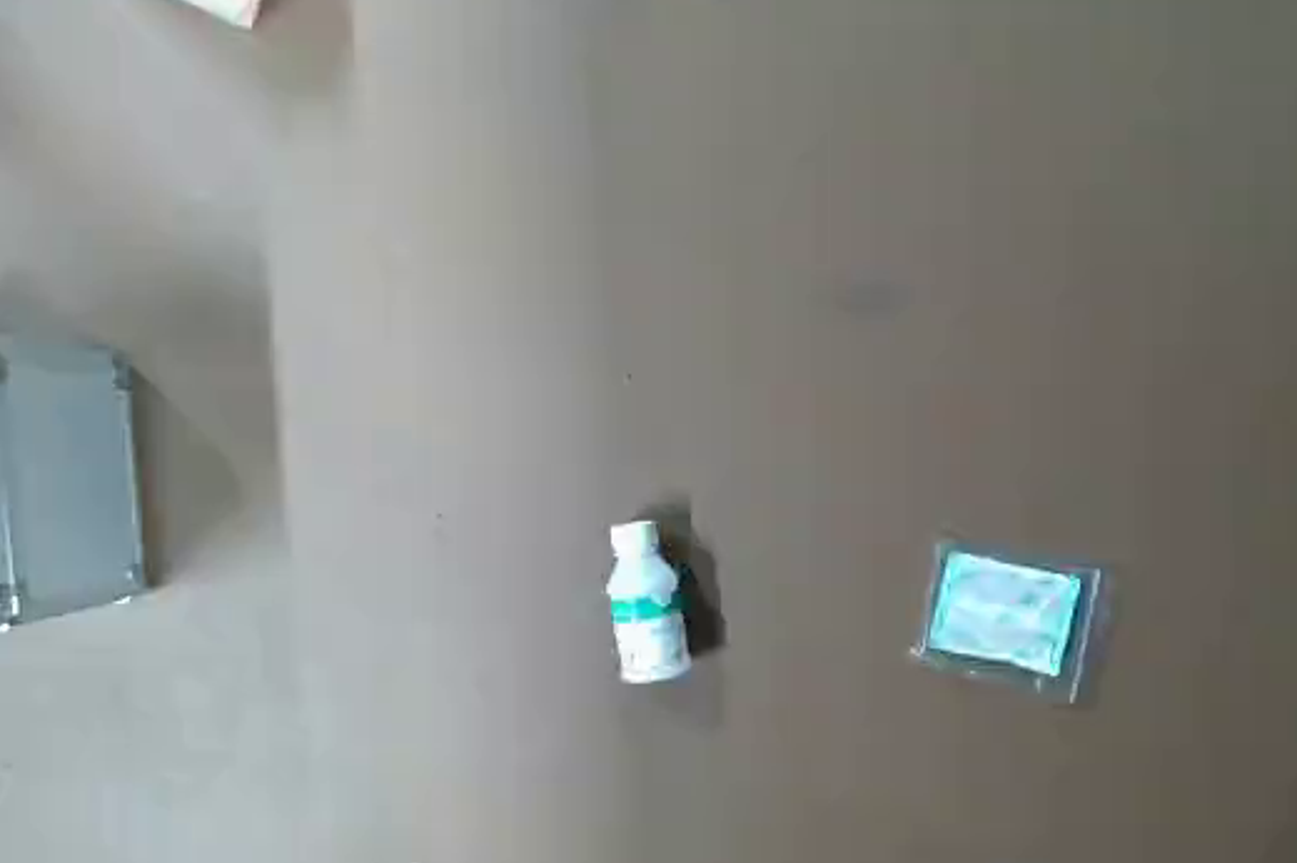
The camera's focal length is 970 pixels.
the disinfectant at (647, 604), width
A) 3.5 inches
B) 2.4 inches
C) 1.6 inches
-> C
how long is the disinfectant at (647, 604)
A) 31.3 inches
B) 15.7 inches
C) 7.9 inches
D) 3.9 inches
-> D
